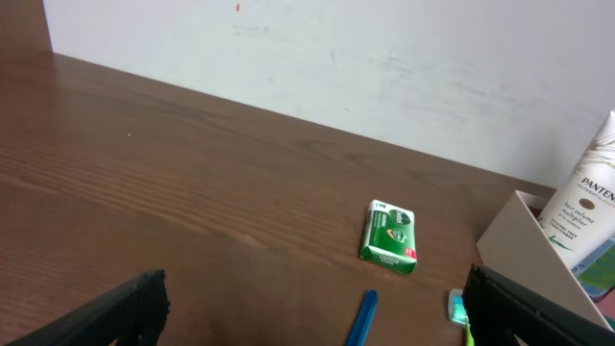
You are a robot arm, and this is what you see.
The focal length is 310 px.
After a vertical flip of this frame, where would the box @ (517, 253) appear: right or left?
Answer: right
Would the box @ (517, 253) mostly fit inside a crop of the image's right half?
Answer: yes
